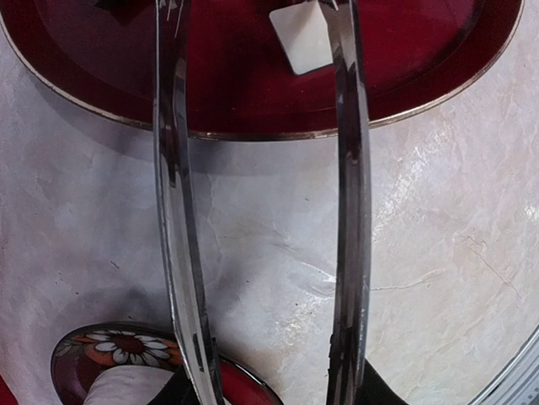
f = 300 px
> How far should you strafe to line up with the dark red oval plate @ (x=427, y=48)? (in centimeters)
7.4 right
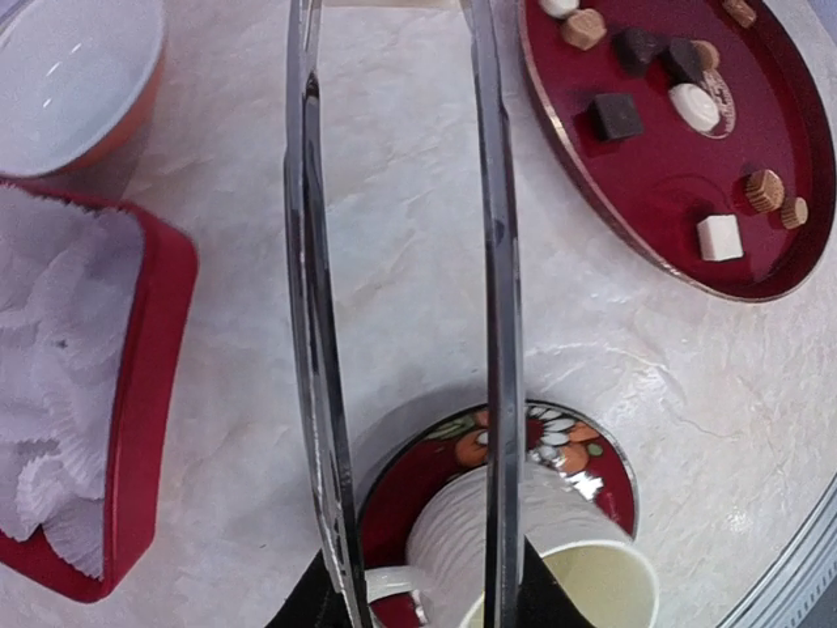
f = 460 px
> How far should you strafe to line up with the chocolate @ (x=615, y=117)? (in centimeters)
10.9 right
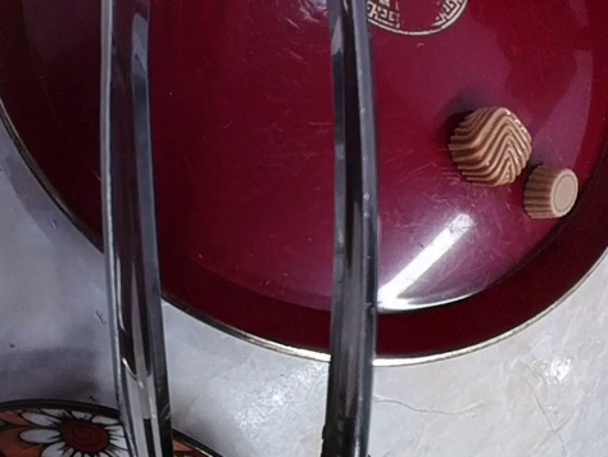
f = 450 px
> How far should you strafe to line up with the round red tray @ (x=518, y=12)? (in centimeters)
12.1 right
